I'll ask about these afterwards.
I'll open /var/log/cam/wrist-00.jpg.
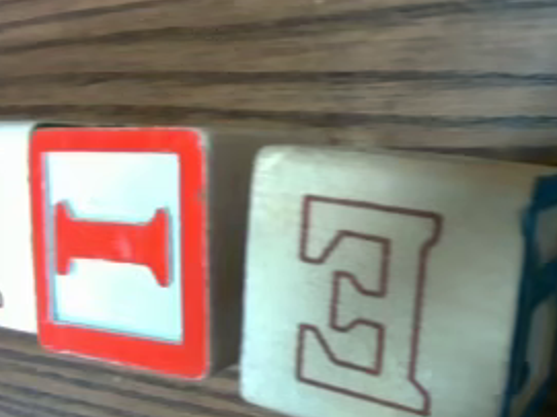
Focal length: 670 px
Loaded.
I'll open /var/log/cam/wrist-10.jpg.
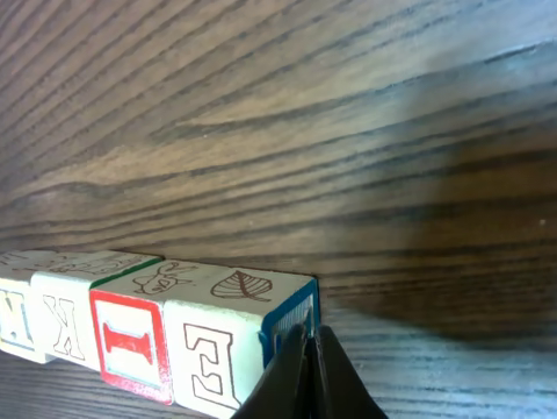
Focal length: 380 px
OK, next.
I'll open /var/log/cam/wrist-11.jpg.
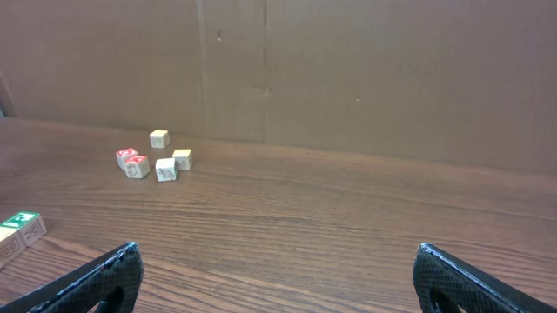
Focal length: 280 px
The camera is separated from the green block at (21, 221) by 34.4cm.
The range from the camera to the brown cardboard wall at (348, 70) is 55.3cm.
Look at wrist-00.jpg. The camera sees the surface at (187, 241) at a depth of 7.9cm.
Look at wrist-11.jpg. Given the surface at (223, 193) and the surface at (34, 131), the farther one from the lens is the surface at (34, 131).
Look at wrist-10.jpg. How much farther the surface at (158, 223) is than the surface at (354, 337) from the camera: 3.0cm.
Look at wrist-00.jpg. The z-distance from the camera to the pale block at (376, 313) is 6.7cm.
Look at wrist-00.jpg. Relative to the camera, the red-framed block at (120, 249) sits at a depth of 8.5cm.
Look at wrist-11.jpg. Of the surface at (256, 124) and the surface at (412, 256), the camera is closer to the surface at (412, 256).
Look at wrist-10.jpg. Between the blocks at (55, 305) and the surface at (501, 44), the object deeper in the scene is the blocks at (55, 305).
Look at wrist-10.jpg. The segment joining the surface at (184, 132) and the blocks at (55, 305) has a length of 6.7cm.
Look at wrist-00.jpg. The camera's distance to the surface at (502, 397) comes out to 6.2cm.
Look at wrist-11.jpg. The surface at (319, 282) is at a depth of 30.8cm.
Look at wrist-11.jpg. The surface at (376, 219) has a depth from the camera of 40.9cm.
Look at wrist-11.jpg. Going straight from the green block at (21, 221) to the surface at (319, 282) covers 36.7cm.
